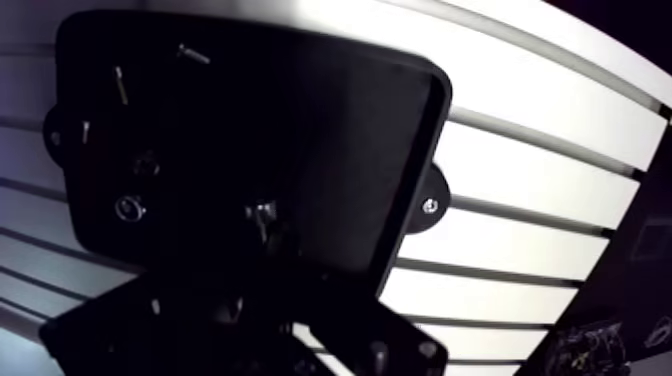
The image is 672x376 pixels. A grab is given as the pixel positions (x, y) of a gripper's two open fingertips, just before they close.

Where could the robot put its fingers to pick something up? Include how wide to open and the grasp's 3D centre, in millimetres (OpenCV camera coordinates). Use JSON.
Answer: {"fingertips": [[114, 158], [151, 245]], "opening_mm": 60, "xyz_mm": [-118, 4, 205]}

